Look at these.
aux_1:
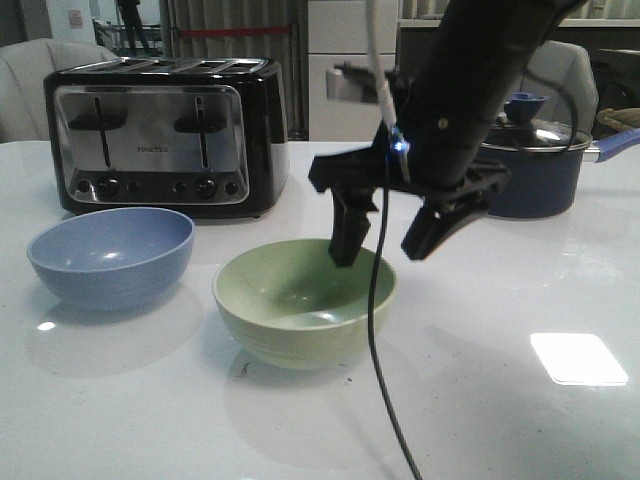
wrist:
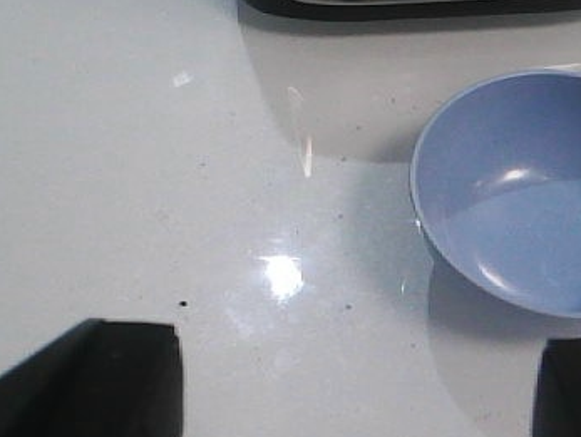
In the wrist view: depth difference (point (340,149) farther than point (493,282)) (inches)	2.3
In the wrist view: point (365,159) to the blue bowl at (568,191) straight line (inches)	4.2
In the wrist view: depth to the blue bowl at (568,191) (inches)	16.0
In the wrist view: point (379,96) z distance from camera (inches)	18.3
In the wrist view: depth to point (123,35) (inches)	19.9
